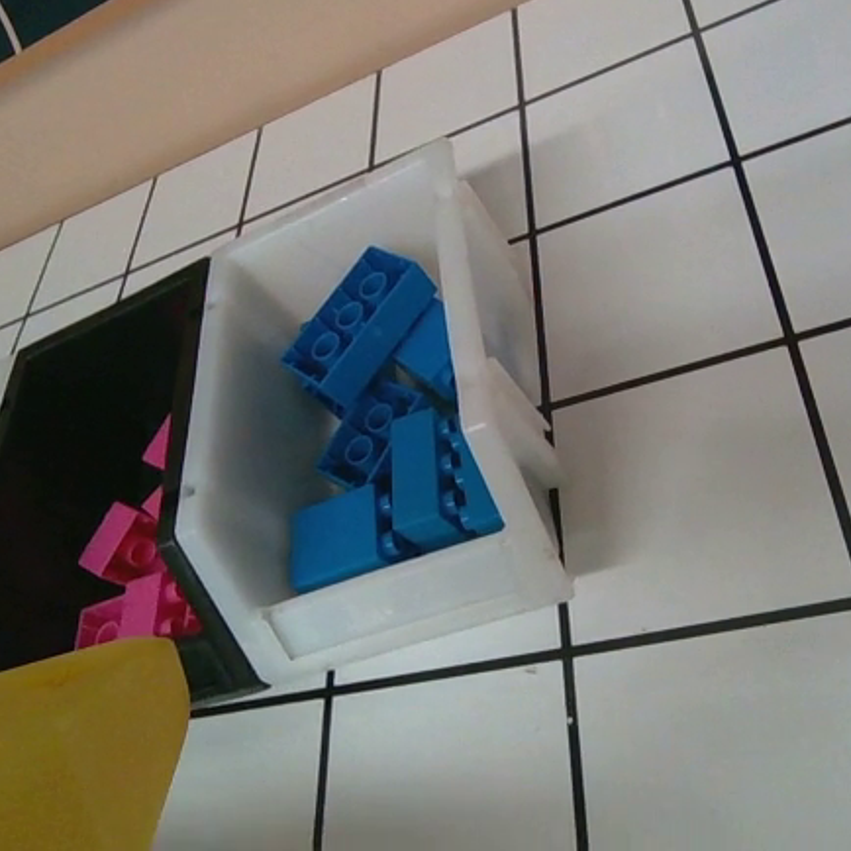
- If this photo were rotated a quarter turn anticlockwise, which part would the pink lego at (118, 555) end up in, top or bottom?
- bottom
- Sorting detections by x descending, would the white container at (257, 434) come before or after an object sitting exactly at the image centre?
- after
- After turning this image 90 degrees to the right, is the white container at (257, 434) in the bottom or top half?
- top
